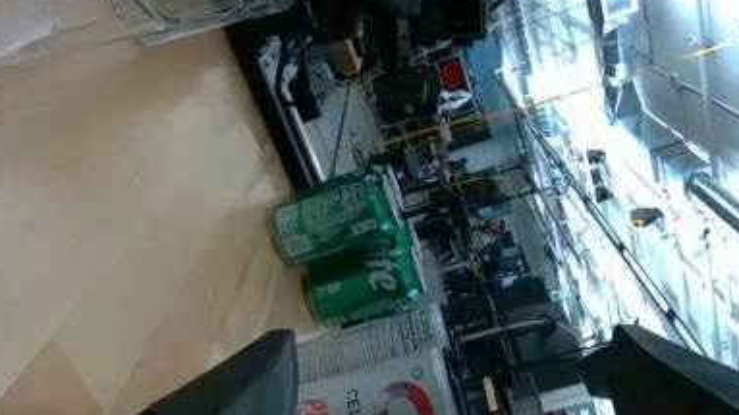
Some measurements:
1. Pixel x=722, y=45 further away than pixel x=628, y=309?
No
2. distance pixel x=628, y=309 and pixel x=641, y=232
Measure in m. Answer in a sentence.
It comes to 0.62 metres.
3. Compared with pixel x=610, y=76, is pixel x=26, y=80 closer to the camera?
Yes
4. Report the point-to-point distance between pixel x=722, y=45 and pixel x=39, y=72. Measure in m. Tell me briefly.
About 4.39 metres.
